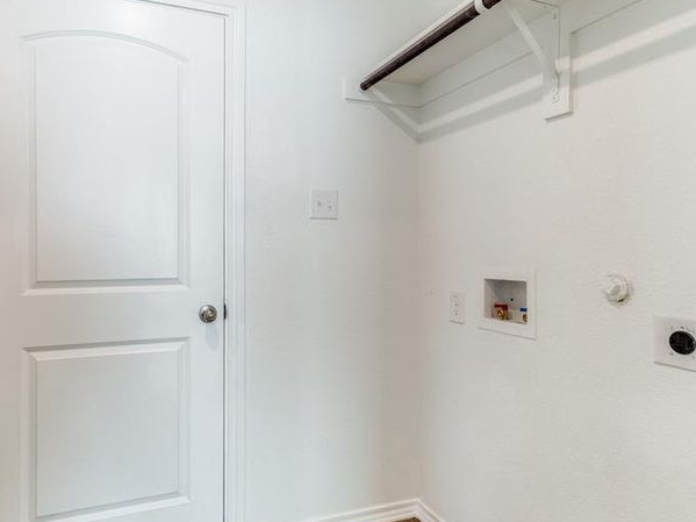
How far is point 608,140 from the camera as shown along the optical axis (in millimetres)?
1307

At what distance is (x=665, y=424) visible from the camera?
1211 millimetres

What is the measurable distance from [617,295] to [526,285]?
1.04 feet

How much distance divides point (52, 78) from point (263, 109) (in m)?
0.73

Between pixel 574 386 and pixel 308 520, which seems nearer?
pixel 574 386

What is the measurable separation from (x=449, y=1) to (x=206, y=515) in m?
2.22

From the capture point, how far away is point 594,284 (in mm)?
1354

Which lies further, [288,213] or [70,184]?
[288,213]

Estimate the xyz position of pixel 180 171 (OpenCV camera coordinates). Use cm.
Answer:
(-62, -33, 162)

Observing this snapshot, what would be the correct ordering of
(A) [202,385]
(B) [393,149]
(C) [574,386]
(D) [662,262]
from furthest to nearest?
(B) [393,149] > (A) [202,385] > (C) [574,386] > (D) [662,262]

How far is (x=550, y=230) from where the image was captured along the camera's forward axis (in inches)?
58.0

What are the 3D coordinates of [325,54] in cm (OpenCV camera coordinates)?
(-10, -85, 185)

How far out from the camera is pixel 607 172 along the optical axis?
4.31ft

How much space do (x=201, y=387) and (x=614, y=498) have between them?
4.26 ft

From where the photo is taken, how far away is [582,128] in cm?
137

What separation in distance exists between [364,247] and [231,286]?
22.8 inches

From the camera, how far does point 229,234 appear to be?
1.69m

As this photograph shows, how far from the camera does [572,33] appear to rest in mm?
1386

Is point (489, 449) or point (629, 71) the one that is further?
point (489, 449)

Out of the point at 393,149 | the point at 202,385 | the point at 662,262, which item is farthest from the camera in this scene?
the point at 393,149

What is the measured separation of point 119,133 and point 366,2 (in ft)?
3.82

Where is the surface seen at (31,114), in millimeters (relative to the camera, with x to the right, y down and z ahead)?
(-1050, -486, 1394)

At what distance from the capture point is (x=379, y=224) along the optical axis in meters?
1.97
